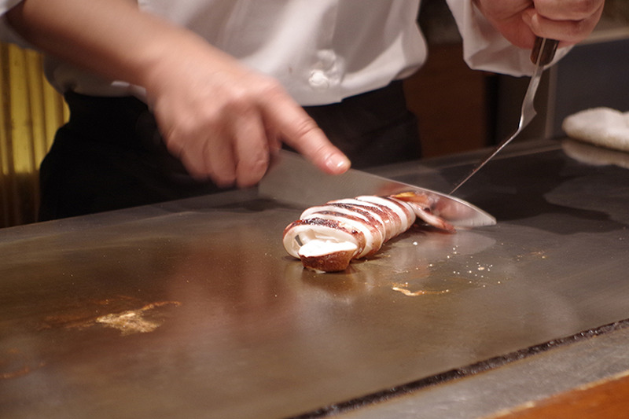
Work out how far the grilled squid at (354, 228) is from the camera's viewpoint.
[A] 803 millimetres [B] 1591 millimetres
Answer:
[A] 803 millimetres
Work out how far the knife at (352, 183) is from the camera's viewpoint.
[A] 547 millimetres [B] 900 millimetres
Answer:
[B] 900 millimetres
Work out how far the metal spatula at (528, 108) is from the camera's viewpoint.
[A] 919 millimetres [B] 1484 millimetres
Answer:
[A] 919 millimetres
